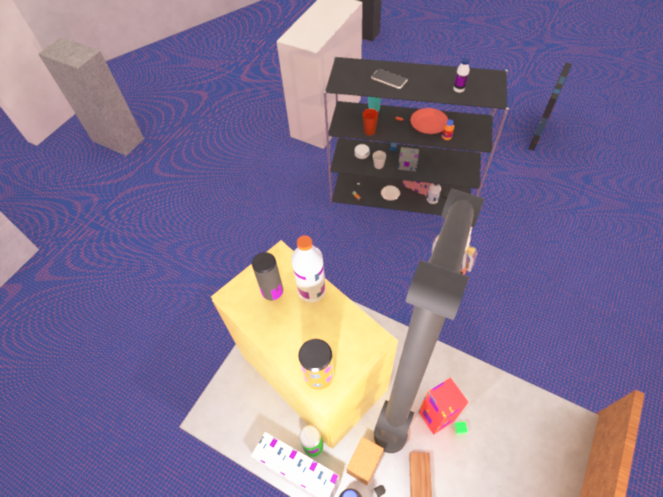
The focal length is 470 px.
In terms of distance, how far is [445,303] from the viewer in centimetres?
66.3

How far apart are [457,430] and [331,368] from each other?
534 millimetres

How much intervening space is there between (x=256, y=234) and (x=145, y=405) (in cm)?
106.2

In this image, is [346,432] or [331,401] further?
[346,432]

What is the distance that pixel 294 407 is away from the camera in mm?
1269

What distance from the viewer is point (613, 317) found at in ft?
7.764

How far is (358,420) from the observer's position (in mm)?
1280

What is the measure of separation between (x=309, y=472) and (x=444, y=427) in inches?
15.57

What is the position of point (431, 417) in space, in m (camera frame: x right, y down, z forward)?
(0.256, 0.432, 1.207)

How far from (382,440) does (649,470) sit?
58.51 inches

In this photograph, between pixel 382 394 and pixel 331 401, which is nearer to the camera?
pixel 331 401

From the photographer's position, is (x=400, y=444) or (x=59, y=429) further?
(x=59, y=429)

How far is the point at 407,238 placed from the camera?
8.778 ft

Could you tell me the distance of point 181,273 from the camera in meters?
2.606

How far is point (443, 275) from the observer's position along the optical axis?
672 millimetres

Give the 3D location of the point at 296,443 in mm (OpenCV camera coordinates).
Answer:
(-95, 525, 1268)

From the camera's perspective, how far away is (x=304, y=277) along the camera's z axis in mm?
1000
